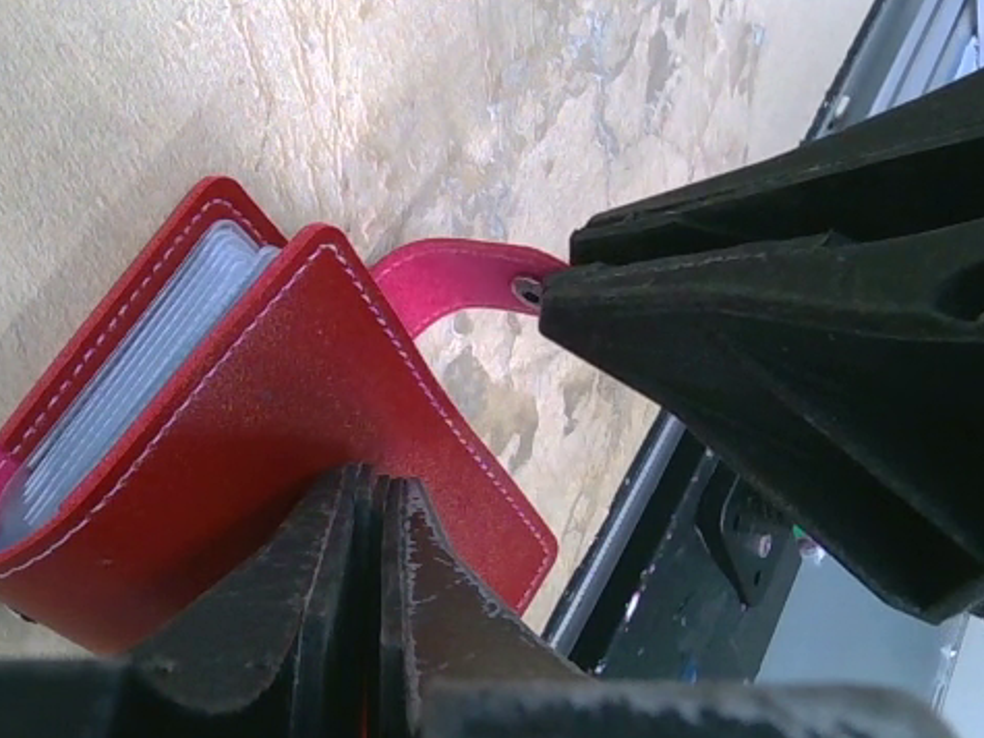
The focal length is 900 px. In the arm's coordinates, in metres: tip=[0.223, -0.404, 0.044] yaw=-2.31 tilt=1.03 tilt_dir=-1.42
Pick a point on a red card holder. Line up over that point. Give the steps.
Red card holder: pixel (301, 394)
Where the gripper would land: (247, 453)
Error right in the picture ≈ -0.012 m, ignoring height (the point only appears right of the landing spot because of the viewpoint)
Error up in the picture ≈ 0.016 m
Picture right, in the arm's axes = (cos(yaw), sin(yaw)) = (cos(-2.31), sin(-2.31)) = (-0.674, -0.739)
Picture up, in the arm's axes = (-sin(yaw), cos(yaw)) = (0.739, -0.674)
Move = error right * picture right + error up * picture up = -0.012 * (-0.674, -0.739) + 0.016 * (0.739, -0.674) = (0.020, -0.002) m
Goal = tip + move = (0.223, -0.404) + (0.020, -0.002) = (0.243, -0.406) m
Length of the move = sqrt(0.020^2 + (-0.002)^2) = 0.02010 m
Lined up before the move (within 0.02 m)? 0.02010 >= 0.02, so no
